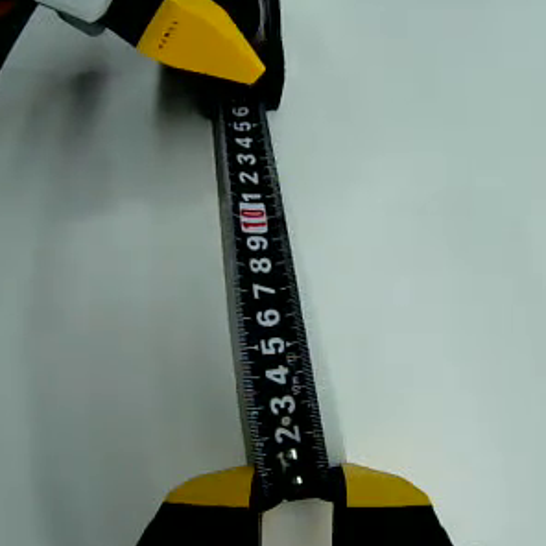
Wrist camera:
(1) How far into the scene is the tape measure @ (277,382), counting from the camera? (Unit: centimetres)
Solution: Approx. 11 cm.
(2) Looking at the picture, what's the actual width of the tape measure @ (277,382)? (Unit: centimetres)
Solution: Approx. 2 cm.
